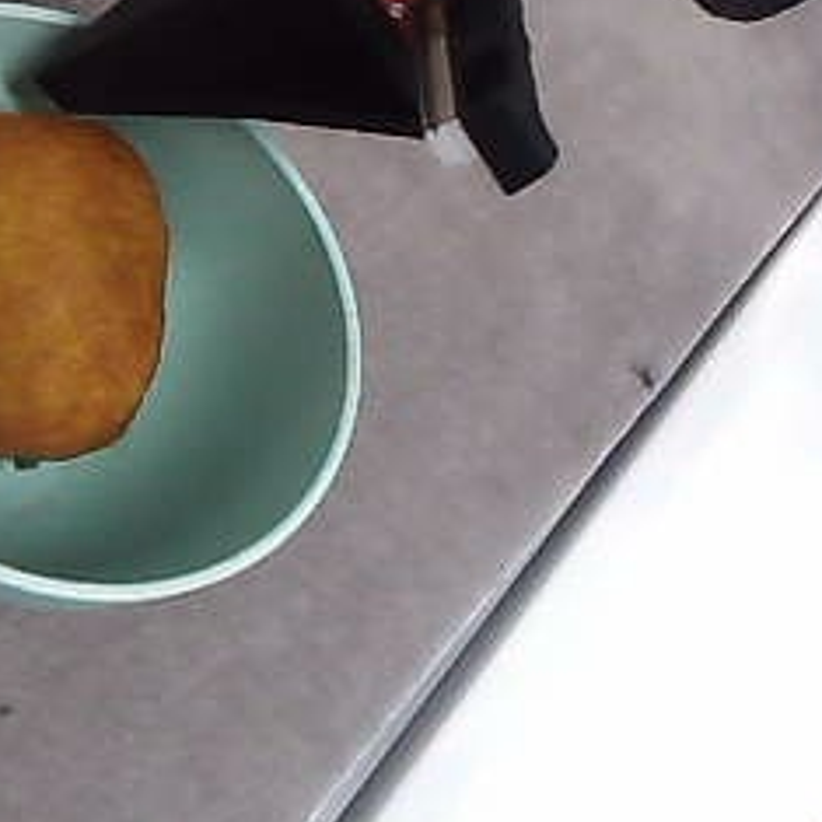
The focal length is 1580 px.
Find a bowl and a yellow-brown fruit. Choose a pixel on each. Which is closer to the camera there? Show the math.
Bowl: at (253, 417), depth ≈ 33.3 cm
Yellow-brown fruit: at (22, 288), depth ≈ 29.3 cm
Compare the depths: 29.3 < 33.3
Closer to the camera: yellow-brown fruit
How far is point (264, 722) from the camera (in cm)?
34.6
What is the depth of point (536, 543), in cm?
40.3
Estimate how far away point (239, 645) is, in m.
0.349
